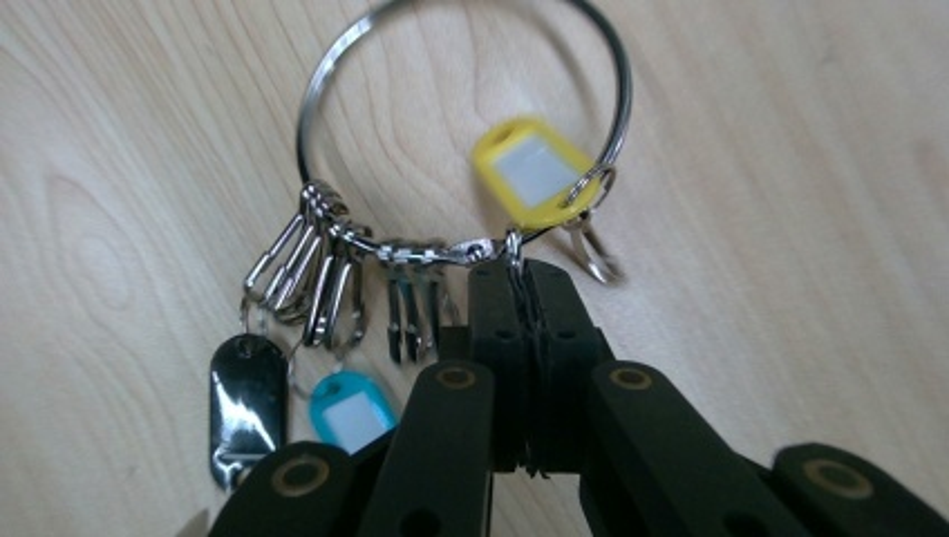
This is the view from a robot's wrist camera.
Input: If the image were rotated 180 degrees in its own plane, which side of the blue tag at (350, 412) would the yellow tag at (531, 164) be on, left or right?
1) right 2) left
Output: 2) left
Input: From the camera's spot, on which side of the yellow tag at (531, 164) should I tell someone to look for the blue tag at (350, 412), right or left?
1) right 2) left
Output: 2) left
